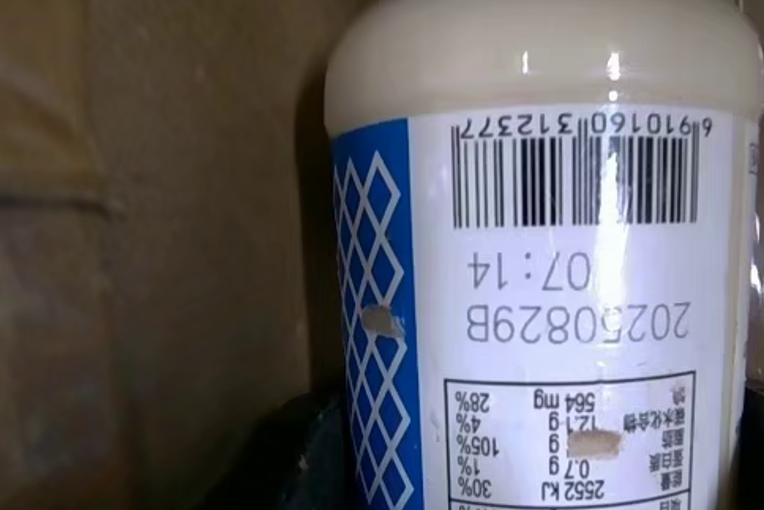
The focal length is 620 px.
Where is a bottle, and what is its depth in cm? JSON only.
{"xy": [540, 127], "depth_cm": 6.5}
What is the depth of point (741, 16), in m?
0.073
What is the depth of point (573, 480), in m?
0.070
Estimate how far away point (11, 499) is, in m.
0.067
